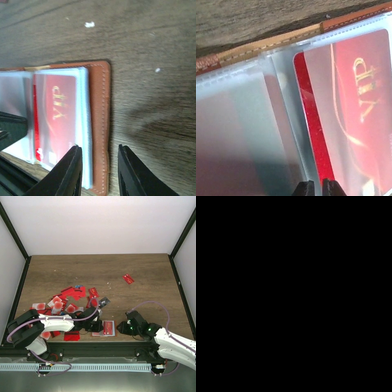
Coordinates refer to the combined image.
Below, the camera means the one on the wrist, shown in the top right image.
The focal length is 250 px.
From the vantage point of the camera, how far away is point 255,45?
3.56 inches

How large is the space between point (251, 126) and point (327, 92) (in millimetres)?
33

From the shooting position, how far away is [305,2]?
10.1 centimetres

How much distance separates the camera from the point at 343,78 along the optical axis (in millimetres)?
101

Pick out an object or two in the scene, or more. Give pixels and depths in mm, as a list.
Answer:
- card holder (365, 14): 113 mm

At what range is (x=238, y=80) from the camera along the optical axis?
0.257 feet

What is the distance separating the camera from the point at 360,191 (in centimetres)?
11.7

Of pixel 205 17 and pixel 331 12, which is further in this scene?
pixel 331 12

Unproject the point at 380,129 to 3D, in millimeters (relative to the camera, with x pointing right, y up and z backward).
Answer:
(43, -15, -118)

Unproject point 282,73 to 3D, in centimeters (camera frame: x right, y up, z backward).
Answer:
(-0.4, 0.8, -8.7)

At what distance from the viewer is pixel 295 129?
0.299ft

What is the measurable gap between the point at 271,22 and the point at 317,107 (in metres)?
0.036

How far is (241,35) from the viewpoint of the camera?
90 mm

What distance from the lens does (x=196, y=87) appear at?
7.3cm

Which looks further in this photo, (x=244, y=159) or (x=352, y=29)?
(x=352, y=29)

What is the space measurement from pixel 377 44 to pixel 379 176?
2.62 inches
